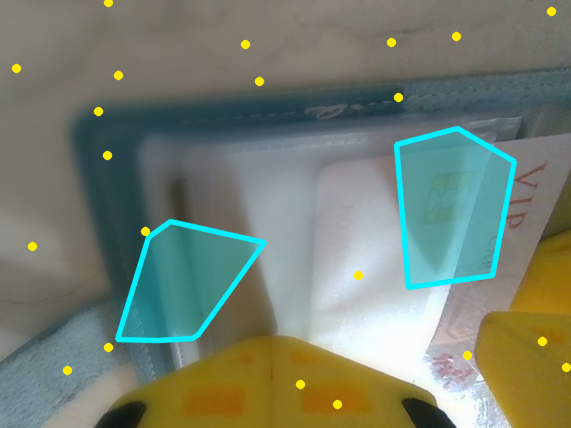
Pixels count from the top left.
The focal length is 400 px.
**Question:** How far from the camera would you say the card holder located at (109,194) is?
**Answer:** roughly 2.7 inches

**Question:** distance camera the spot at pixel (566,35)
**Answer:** roughly 3.2 inches

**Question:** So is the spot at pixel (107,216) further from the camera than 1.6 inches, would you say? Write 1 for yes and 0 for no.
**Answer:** 1

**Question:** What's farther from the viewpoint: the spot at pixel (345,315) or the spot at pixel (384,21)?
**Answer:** the spot at pixel (345,315)

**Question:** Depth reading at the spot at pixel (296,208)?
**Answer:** roughly 2.9 inches

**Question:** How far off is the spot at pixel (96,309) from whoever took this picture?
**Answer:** roughly 3.2 inches

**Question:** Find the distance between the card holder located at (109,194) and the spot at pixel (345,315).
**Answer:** roughly 2.2 inches

